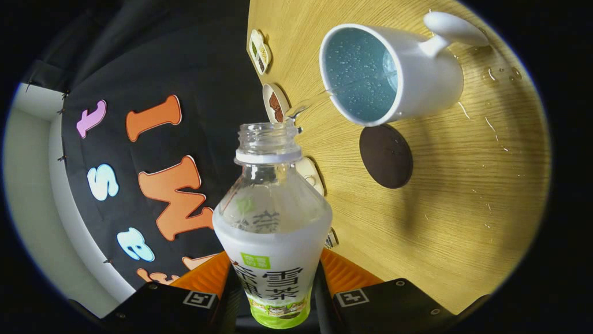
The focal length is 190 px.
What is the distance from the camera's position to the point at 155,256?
1.977 ft

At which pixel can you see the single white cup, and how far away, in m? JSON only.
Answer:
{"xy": [393, 76], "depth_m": 0.141}

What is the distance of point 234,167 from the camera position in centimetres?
68.1

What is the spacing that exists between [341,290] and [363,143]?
222 millimetres

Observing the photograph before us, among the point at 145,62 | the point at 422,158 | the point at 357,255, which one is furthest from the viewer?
the point at 145,62

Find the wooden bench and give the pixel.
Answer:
(469, 200)

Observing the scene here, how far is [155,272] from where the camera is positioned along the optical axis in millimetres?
597

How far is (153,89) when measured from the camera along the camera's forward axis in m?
0.593

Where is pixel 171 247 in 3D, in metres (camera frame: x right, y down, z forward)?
(-0.534, 0.406, 0.624)

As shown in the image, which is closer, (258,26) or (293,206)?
(293,206)

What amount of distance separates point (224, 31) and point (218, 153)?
2.342 feet

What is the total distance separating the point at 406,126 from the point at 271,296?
222mm

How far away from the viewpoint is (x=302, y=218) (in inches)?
3.36

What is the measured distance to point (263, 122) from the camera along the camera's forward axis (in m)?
0.703

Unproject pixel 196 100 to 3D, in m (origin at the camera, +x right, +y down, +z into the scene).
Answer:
(-0.399, -0.313, 0.643)

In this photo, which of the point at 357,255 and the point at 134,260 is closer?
the point at 357,255

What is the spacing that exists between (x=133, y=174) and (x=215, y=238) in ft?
1.560

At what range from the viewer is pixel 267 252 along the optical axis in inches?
3.06

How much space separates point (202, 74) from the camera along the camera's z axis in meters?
0.644
